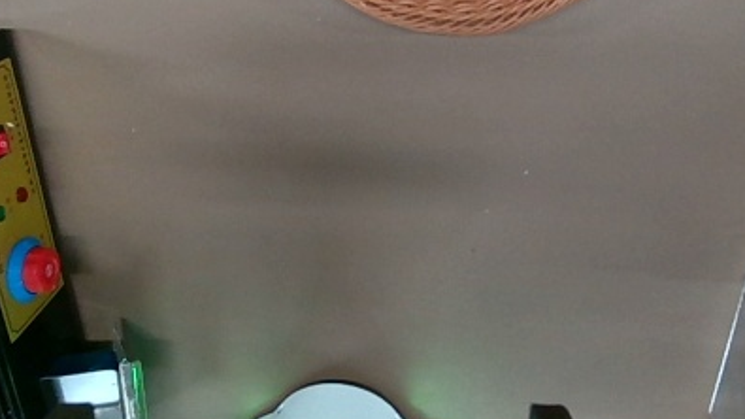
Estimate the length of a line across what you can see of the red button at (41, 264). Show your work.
Actual span ≈ 4.2 cm
Opposite edges: (41, 246), (41, 293)
Apparent span = 293 - 246 = 47 px
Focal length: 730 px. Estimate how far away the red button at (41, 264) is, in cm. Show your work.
Distance from the camera = focal length · actual span / apparent span = 730 · 4.2 / 47 = 65.2 cm
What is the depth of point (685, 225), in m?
0.635
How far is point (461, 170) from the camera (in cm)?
63.7
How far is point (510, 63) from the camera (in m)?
0.591
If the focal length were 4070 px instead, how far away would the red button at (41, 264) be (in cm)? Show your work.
Distance from the camera = focal length · actual span / apparent span = 4070 · 4.2 / 47 = 363.7 cm
